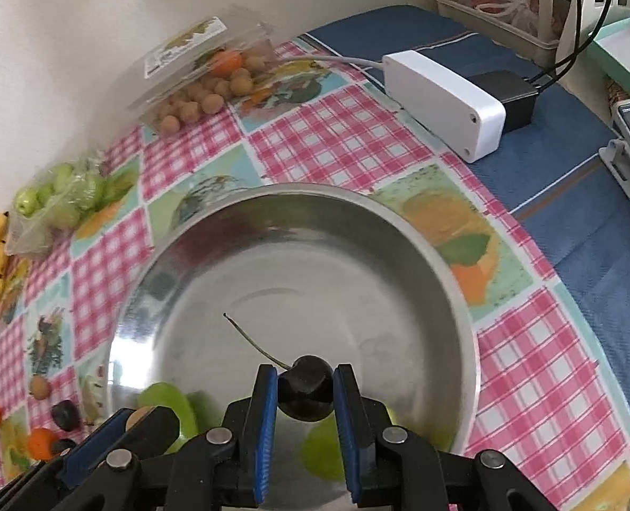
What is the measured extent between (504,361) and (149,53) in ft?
1.577

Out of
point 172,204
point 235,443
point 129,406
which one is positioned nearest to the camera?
point 235,443

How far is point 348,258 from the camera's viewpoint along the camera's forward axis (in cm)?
20.1

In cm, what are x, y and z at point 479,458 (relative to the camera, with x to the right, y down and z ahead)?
(4.3, 5.0, 6.2)

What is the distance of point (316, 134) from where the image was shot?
268 millimetres

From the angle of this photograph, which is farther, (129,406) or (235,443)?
(129,406)

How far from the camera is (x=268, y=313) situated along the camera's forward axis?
0.204 metres

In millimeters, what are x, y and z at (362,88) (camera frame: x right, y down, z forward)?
(46, -162, 282)

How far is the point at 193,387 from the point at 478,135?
25.7 centimetres

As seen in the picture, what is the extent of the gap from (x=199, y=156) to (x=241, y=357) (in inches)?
8.02

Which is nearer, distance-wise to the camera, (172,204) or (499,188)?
(499,188)

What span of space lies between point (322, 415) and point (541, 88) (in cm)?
30.5

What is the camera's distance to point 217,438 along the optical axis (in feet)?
0.230

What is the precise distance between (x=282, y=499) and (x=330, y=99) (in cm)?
31.9

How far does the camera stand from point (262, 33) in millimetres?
269

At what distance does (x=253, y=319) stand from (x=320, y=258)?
5.9cm

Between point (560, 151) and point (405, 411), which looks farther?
point (560, 151)

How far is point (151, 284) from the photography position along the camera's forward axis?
21.0cm

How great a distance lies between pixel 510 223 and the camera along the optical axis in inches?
7.34

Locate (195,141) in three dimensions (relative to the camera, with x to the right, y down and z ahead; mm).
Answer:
(-124, -123, 314)

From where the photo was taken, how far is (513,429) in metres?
0.131

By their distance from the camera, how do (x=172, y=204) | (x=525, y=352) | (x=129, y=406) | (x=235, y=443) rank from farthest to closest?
(x=172, y=204), (x=129, y=406), (x=525, y=352), (x=235, y=443)

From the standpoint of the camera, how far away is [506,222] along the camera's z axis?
0.188m
